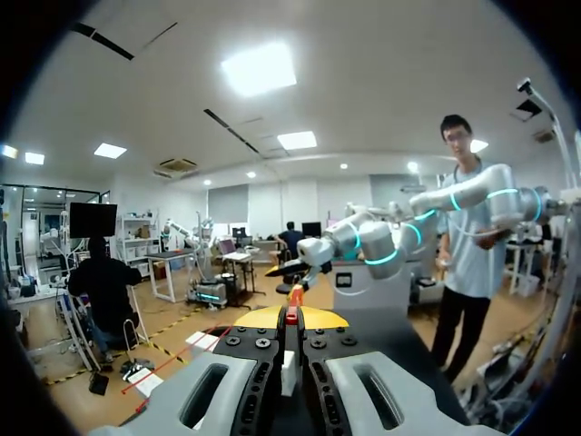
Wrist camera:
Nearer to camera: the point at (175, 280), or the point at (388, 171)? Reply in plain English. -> The point at (175, 280) is nearer the lens.
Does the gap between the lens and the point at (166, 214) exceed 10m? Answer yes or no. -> No.
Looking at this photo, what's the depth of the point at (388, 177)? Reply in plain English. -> 4.84m.
